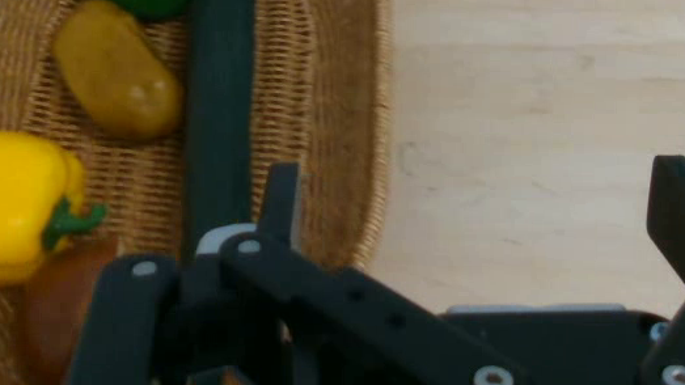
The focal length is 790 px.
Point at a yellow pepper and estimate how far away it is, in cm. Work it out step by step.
Pixel: (4, 191)
Edge pixels: (14, 132), (14, 283)
Span in pixels = 283 − 132 = 151 px
True span ≈ 7.5 cm
Depth = focal length × true span ÷ span in pixels = 790 × 7.5 ÷ 151 = 39.2 cm
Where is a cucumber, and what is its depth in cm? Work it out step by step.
Pixel: (222, 11)
Edge pixels: (188, 75), (252, 78)
Span in pixels = √((252 − 188)² + (78 − 75)²) = 64 px
True span ≈ 3.5 cm
Depth = focal length × true span ÷ span in pixels = 790 × 3.5 ÷ 64 = 43.2 cm
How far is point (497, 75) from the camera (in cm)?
49.2
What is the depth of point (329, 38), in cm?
49.4
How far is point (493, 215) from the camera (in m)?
0.451
